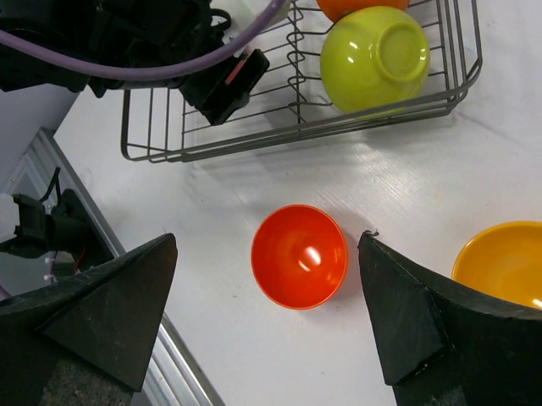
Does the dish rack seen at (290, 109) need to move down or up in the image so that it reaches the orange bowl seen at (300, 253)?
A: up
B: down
B: down
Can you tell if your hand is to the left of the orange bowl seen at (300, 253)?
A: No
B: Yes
B: Yes
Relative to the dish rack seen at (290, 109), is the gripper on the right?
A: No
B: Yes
A: No
